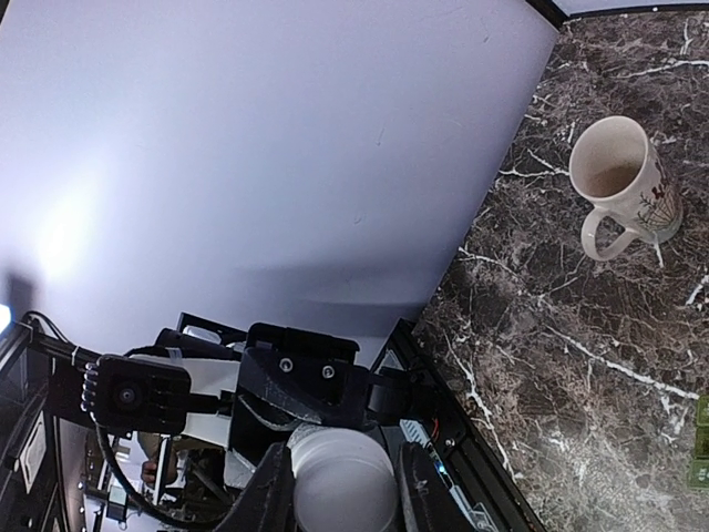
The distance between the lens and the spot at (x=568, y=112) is 0.50 metres.
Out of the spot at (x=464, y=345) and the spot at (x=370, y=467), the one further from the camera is the spot at (x=464, y=345).
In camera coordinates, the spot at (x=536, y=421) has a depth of 0.41 metres.
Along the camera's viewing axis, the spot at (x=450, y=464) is 0.51 metres out.
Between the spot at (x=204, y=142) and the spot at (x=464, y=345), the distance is 0.53 metres.
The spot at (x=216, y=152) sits 0.57 metres from the camera.
